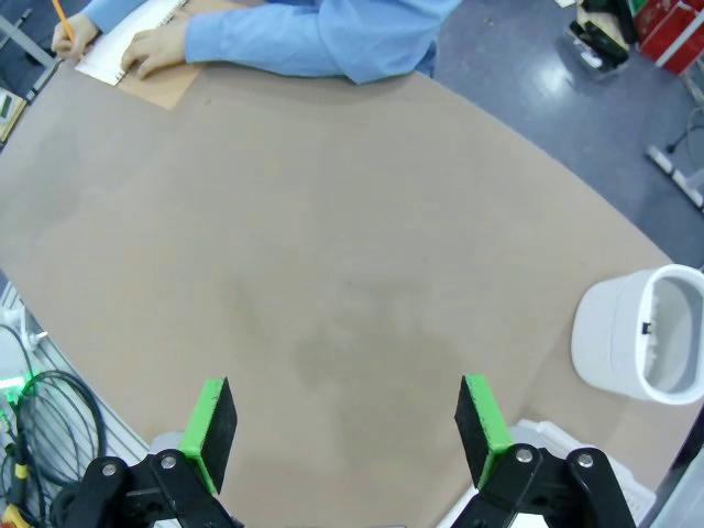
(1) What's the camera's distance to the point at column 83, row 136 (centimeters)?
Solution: Approximately 49.9 cm.
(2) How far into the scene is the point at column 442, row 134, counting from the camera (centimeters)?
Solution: Approximately 46.6 cm.
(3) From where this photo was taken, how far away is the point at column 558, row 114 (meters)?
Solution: Approximately 1.405 m.
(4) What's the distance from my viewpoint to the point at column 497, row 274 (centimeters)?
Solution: Approximately 43.9 cm.
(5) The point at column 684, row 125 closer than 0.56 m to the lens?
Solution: No.
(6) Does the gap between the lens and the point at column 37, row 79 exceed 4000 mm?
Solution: No.
